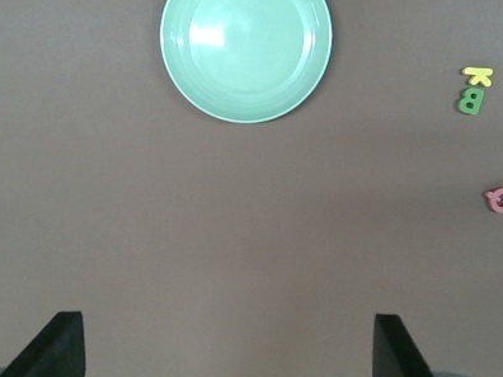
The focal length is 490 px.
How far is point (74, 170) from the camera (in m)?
0.627
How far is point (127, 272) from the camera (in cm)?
65.1
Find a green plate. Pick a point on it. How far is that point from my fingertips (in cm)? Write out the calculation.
Where the fingertips would meet: pixel (228, 342), depth ≈ 16.4 cm
Green plate: pixel (245, 31), depth ≈ 58.8 cm
Ahead = object depth - fingertip depth = 58.8 - 16.4 = 42.4 cm
Right of the fingertips ≈ -0.6 cm
Down from the fingertips ≈ -21.2 cm
Distance = √(ahead² + right² + down²) = √(42.4² + (-0.6)² + (-21.2)²) = 47.4 cm
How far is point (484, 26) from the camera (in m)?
0.586
